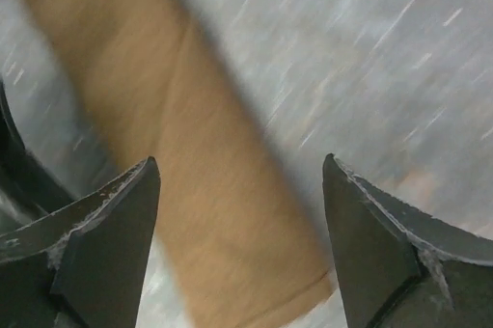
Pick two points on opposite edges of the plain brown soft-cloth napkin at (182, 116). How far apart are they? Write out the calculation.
Actual span ≈ 8.1 cm
Edges: (111, 154), (234, 90)
Span in pixels = √((234 - 111)² + (154 - 90)²) = 139 px
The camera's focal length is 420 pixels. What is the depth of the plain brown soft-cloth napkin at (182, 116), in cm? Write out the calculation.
Depth = focal length × actual span / span in pixels = 420 × 8.1 / 139 = 24.5 cm
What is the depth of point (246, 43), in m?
0.240
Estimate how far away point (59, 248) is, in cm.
7.3
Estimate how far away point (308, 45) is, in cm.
23.3
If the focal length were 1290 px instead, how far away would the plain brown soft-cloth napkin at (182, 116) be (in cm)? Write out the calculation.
Depth = focal length × actual span / span in pixels = 1290 × 8.1 / 139 = 75.2 cm
